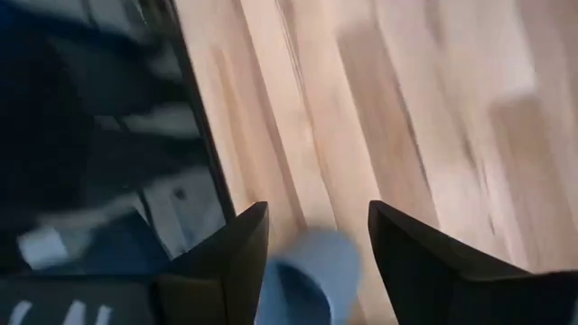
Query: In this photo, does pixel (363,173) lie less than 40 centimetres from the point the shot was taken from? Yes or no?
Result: yes
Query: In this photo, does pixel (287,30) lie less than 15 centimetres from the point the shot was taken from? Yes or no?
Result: no
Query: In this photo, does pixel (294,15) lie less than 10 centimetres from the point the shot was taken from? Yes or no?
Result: no
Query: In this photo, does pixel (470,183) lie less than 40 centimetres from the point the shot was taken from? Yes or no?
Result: yes
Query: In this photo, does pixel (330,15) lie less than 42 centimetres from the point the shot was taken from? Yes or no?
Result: yes
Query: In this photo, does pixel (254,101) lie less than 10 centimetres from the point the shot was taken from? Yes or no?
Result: no
